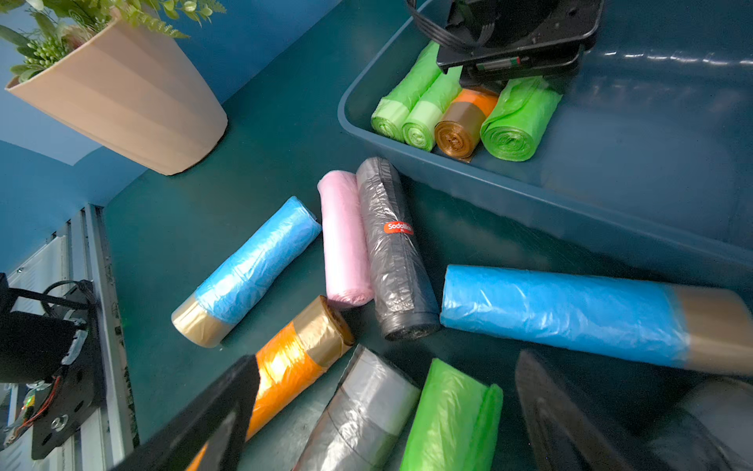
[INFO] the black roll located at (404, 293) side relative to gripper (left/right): Right
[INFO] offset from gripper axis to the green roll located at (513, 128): 11 cm to the right and 6 cm up
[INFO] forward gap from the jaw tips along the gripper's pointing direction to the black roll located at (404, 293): 9 cm
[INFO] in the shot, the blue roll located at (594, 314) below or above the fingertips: Above
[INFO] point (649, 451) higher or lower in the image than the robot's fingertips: Lower
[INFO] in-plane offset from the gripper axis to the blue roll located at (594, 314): 12 cm to the right and 2 cm down
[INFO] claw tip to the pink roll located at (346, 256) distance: 14 cm
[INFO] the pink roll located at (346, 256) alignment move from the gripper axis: 3 cm to the left and 4 cm down
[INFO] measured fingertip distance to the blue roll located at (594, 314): 13 cm
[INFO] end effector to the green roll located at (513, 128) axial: 17 cm
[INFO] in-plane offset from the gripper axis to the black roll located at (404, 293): 1 cm to the right and 4 cm down
